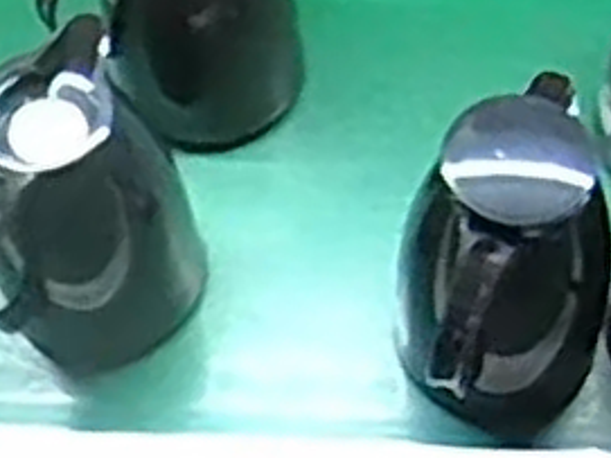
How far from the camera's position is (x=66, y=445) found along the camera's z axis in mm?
897

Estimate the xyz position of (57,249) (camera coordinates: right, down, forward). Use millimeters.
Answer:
(-143, 12, 847)

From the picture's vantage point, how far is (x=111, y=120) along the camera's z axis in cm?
82.1

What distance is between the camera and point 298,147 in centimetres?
101.5

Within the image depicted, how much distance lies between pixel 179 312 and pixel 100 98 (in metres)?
0.20

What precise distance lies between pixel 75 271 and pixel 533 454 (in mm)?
298

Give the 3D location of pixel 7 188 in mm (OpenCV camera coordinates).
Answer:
(-156, -21, 774)

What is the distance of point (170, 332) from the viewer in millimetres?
961

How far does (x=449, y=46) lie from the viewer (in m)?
1.05

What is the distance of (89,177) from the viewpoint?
2.690ft

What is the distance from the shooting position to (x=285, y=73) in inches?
39.86

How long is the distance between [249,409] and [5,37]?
0.33 meters

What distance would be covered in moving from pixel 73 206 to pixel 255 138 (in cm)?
21.4

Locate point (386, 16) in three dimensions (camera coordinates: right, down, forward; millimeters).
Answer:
(60, -155, 1060)

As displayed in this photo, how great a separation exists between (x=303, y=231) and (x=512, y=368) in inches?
7.64

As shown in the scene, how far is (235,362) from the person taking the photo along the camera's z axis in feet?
3.15

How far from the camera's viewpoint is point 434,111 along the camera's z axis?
3.319ft
